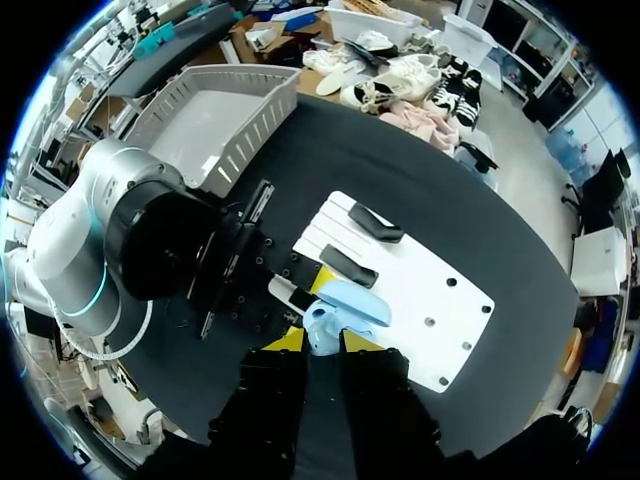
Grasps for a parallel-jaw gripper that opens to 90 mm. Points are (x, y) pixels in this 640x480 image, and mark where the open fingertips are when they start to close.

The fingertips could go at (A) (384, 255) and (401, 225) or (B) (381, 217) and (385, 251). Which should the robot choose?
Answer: A

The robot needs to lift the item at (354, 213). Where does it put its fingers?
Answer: [[363, 241], [381, 215]]

